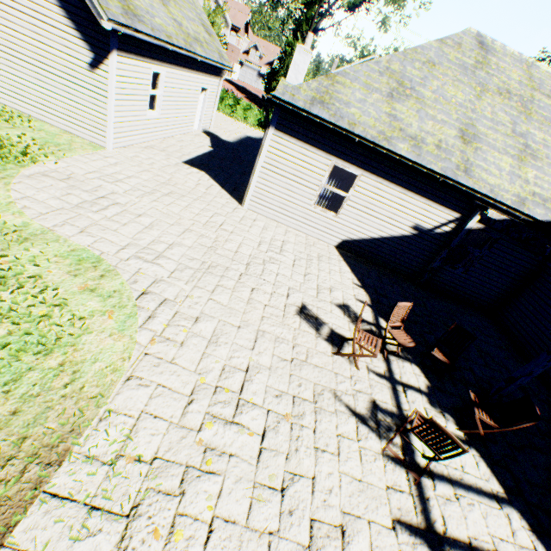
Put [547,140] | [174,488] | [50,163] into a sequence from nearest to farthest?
[174,488], [50,163], [547,140]

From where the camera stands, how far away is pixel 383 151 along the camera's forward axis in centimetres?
794

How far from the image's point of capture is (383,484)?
386 centimetres

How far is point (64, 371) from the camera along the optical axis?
137 inches

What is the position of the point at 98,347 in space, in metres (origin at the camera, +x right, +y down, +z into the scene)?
(-2.49, 1.01, 3.88)

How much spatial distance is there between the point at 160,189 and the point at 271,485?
26.1ft

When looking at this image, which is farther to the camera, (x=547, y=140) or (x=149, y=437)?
(x=547, y=140)

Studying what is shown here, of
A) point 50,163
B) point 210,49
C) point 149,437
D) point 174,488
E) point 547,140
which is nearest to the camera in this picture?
point 174,488

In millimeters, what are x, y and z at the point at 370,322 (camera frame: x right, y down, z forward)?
(2394, 1181, 6934)

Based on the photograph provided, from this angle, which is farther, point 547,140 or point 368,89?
point 547,140

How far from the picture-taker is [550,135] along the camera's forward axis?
9391 millimetres

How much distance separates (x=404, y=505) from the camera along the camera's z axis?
373cm

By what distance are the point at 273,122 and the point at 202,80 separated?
8556 millimetres

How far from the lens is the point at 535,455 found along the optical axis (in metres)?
5.42

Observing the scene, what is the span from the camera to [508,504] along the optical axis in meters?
4.34

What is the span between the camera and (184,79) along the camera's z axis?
1208 centimetres

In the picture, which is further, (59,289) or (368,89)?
(368,89)

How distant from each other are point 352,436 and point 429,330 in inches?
188

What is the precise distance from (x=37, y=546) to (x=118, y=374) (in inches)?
65.3

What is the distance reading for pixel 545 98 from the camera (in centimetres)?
989

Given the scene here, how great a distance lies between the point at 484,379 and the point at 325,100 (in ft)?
27.9

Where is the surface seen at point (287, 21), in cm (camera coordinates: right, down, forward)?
(92, -1882, 2038)

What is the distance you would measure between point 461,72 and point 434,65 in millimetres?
1023
